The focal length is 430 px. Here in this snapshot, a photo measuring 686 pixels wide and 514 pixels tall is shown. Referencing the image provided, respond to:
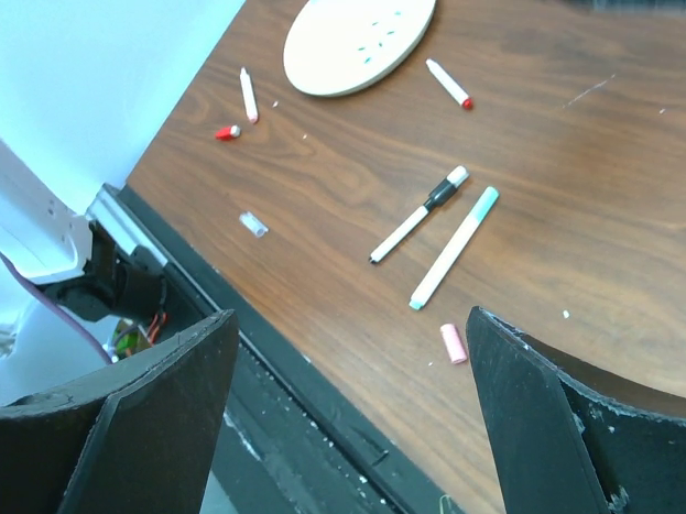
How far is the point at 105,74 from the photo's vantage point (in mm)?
655

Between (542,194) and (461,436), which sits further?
(542,194)

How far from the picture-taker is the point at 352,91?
50.0 cm

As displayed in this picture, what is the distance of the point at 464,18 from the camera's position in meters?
0.459

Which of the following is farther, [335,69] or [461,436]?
[335,69]

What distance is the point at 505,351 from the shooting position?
0.351 ft

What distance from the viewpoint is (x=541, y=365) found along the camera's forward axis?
0.297 ft

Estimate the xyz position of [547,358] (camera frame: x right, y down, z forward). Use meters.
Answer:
(0.046, 0.023, 0.096)

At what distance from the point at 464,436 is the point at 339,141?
0.330m

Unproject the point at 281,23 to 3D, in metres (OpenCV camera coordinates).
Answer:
(-0.089, -0.338, 0.633)

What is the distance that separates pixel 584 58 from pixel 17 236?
0.512 m

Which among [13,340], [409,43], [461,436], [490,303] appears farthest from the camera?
[13,340]

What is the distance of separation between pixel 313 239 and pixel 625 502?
1.357 ft

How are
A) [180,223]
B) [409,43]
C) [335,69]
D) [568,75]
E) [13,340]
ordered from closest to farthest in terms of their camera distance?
1. [568,75]
2. [409,43]
3. [335,69]
4. [180,223]
5. [13,340]

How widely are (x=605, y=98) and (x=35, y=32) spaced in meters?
0.685

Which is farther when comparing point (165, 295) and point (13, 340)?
point (13, 340)

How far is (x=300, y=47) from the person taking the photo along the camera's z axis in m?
0.568

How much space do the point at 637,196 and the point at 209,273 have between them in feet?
1.464

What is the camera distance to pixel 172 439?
97mm

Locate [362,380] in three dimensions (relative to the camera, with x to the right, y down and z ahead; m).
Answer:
(0.018, 0.109, 0.381)

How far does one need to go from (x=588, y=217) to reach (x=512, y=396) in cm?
27.8

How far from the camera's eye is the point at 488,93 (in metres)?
0.412

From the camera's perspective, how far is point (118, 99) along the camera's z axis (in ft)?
2.235
